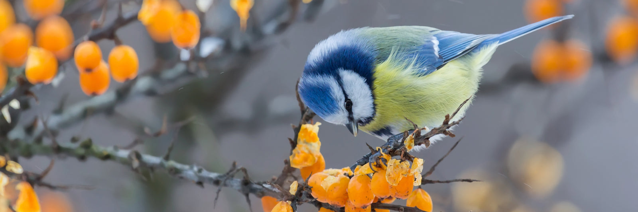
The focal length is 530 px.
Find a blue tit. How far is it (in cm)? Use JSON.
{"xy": [398, 74], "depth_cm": 20.0}
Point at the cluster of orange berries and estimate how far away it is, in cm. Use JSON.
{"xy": [100, 67], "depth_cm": 20.7}
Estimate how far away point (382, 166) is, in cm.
14.1
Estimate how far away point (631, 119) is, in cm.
27.8
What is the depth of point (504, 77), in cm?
29.4
